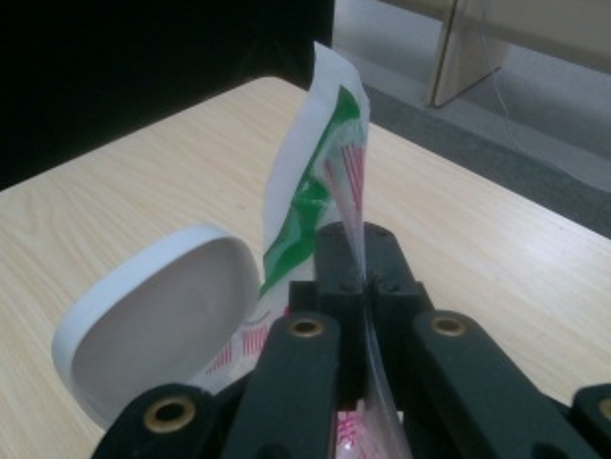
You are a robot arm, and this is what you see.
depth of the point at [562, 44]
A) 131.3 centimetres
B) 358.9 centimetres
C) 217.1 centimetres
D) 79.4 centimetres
A
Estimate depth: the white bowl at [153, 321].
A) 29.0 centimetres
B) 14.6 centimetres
B
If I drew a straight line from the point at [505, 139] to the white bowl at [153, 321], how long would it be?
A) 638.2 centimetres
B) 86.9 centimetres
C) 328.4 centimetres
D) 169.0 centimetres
D
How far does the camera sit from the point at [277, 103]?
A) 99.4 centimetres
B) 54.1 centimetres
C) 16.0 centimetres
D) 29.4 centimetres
B
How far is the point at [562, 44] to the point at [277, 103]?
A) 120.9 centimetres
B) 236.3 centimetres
A
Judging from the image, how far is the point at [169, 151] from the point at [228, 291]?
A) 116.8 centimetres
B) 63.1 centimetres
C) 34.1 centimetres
C
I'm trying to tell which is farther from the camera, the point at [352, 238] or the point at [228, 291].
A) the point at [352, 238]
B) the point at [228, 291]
B
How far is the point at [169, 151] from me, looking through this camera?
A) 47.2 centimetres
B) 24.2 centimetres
A
